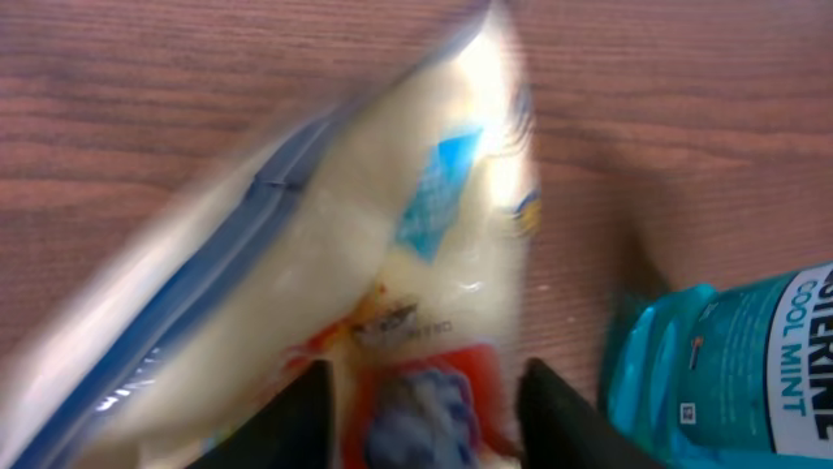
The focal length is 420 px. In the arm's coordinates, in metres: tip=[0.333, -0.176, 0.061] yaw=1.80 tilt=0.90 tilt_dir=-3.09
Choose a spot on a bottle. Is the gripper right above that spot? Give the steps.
Bottle: at (721, 388)
Going straight down, the gripper lands at: (374, 400)
Gap right in the picture ≈ 0.097 m
Gap up in the picture ≈ 0.002 m
Picture right, in the arm's axes = (cos(yaw), sin(yaw)) = (cos(1.80), sin(1.80)) = (-0.227, 0.974)
Picture up, in the arm's axes = (-sin(yaw), cos(yaw)) = (-0.974, -0.227)
Move = gap right × picture right + gap up × picture up = 0.097 × (-0.227, 0.974) + 0.002 × (-0.974, -0.227) = (-0.024, 0.094) m
Target = tip + move = (0.333, -0.176) + (-0.024, 0.094) = (0.309, -0.082) m
Distance to move = √((-0.024)² + 0.094²) = 0.097 m
Lined up (within 0.02 m)? 0.097 ≥ 0.02, so no
